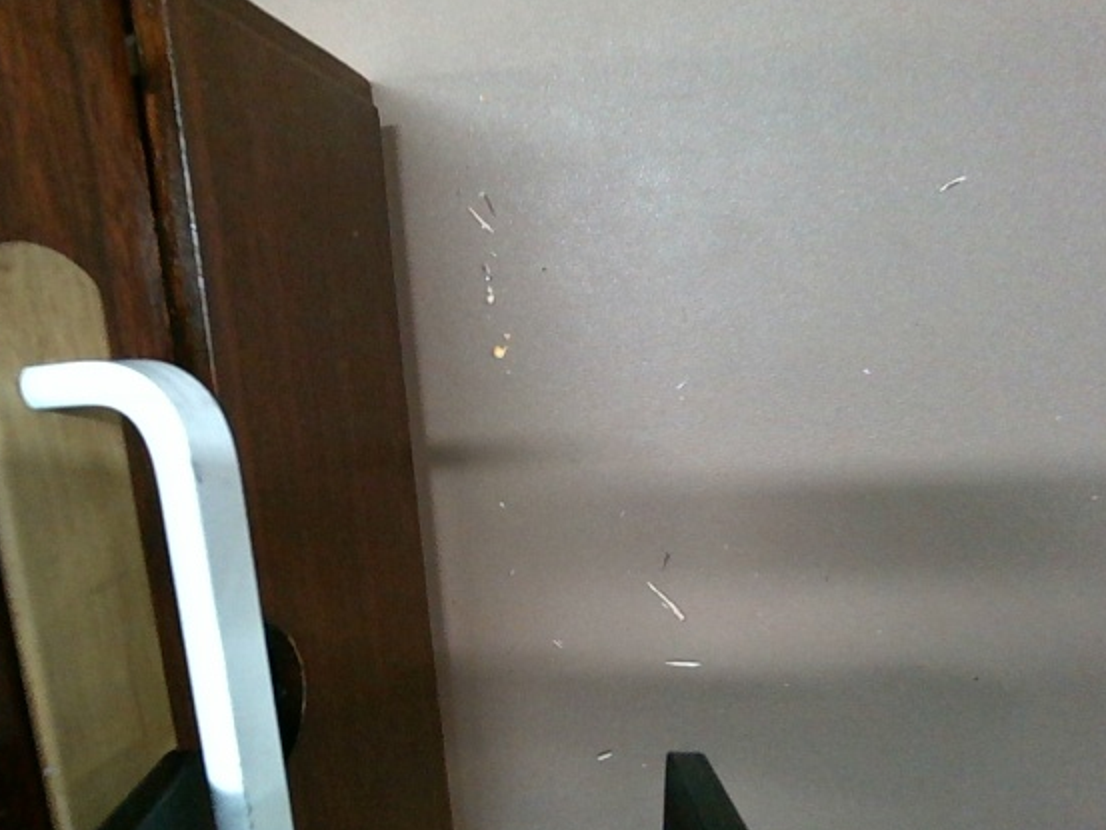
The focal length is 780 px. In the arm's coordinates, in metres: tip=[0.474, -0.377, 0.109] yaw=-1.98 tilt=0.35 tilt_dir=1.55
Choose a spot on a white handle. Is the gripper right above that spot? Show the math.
White handle: at (225, 653)
Spot straight below the gripper: (564, 585)
Offset right in the picture ~ -0.025 m
Offset up in the picture ~ 0.039 m (measured in the arm's xy plane; from this camera angle, the point appears below the landing spot)
Picture right, in the arm's axes = (cos(yaw), sin(yaw)) = (cos(-1.98), sin(-1.98)) = (-0.398, -0.917)
Picture up, in the arm's axes = (-sin(yaw), cos(yaw)) = (0.917, -0.398)
Move = offset right * picture right + offset up * picture up = -0.025 * (-0.398, -0.917) + 0.039 * (0.917, -0.398) = (0.046, 0.007) m
Target = tip + move = (0.474, -0.377) + (0.046, 0.007) = (0.520, -0.370) m
Distance to move = sqrt(0.046**2 + 0.007**2) = 0.047 m
Lined up (within 0.02 m)? 0.047 >= 0.02, so no
